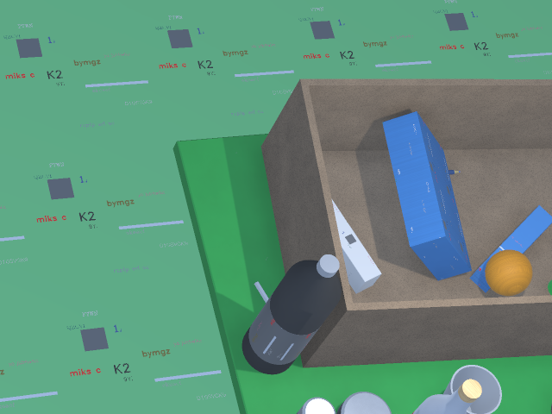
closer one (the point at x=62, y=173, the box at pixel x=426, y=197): box at pixel x=426, y=197
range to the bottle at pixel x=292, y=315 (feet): 9.2
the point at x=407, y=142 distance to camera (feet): 10.1
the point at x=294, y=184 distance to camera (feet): 10.0
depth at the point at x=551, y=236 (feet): 10.7
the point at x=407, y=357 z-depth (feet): 10.0
